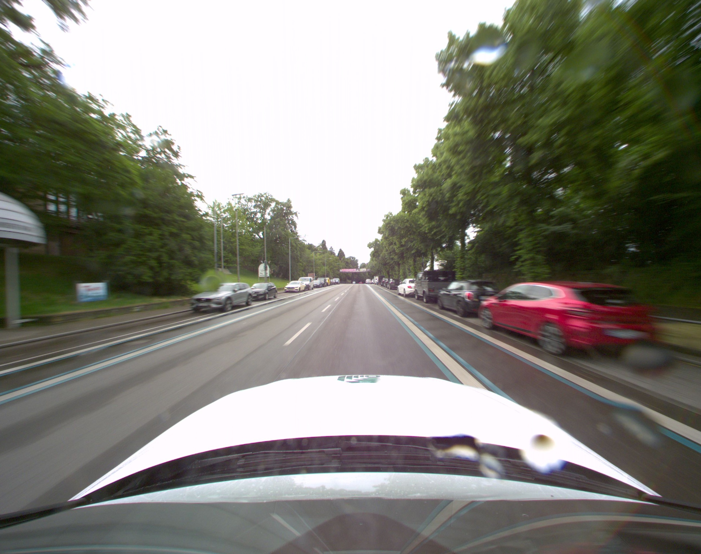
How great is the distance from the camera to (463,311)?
10022 mm

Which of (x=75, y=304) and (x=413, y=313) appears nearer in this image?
(x=413, y=313)

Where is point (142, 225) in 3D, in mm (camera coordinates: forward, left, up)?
(15791, 12838, 2960)

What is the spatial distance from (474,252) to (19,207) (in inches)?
1168

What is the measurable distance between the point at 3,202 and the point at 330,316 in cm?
1036

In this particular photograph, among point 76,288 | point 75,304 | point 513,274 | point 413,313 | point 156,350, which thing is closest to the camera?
point 156,350

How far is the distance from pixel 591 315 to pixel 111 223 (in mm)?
20066

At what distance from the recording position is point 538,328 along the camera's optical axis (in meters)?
5.59

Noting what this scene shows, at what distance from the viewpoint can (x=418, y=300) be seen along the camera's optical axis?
16715 mm

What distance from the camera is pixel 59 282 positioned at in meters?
14.3

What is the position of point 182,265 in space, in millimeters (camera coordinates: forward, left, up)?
(17375, 11469, 643)

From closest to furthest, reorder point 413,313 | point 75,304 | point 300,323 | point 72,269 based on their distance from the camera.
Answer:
point 300,323
point 413,313
point 75,304
point 72,269

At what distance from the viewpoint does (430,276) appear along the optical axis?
15191 mm

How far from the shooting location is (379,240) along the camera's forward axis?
188ft

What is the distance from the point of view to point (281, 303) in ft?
54.7

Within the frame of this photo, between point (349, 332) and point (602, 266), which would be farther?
point (602, 266)

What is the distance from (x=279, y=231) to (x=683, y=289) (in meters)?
51.1

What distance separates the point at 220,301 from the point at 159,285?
8.37 m

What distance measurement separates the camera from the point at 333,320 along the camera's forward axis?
9263mm

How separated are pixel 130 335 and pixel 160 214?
35.7 feet

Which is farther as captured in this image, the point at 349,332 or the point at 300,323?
the point at 300,323

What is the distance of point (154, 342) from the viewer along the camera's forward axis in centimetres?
713

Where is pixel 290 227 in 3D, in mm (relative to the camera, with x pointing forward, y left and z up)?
(58210, 14487, 10483)
